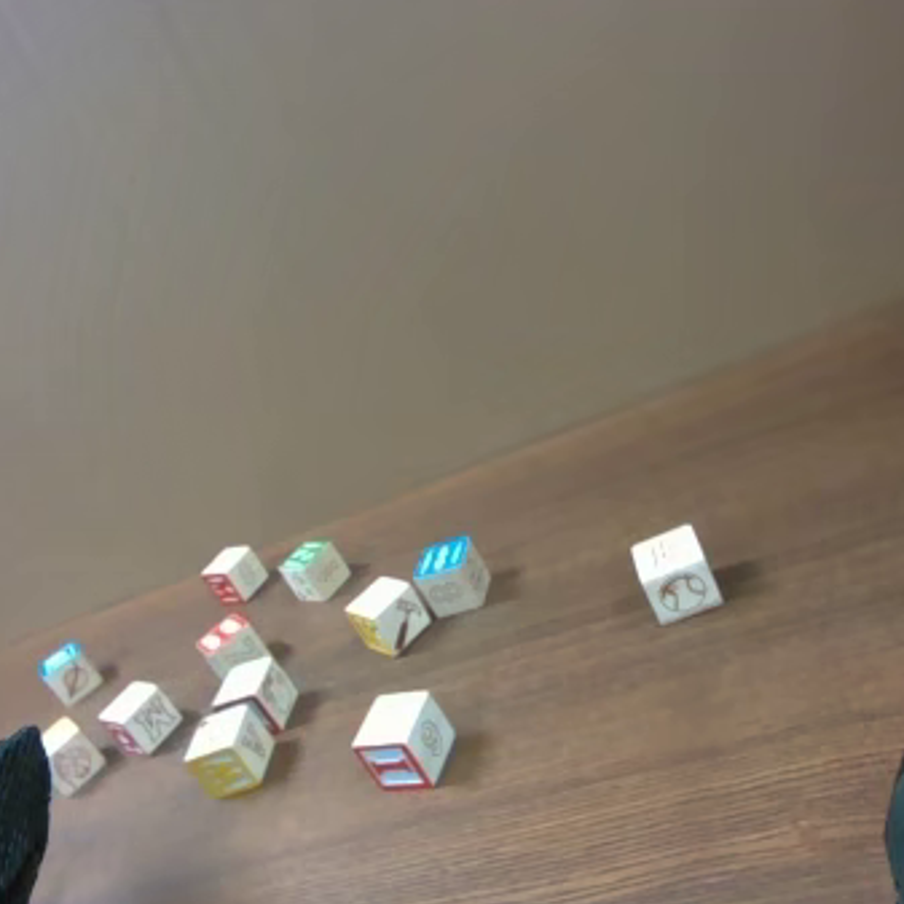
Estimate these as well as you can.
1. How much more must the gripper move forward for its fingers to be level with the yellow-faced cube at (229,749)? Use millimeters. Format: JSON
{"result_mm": 255}
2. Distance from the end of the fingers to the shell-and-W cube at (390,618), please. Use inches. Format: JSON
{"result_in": 15.1}
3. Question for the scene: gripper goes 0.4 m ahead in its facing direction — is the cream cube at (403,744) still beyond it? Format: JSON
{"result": false}
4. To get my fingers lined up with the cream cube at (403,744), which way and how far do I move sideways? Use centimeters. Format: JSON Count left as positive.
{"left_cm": 2.9}
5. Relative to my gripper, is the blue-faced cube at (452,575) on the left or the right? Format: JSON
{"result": "left"}
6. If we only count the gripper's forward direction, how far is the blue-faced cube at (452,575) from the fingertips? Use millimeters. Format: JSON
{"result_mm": 334}
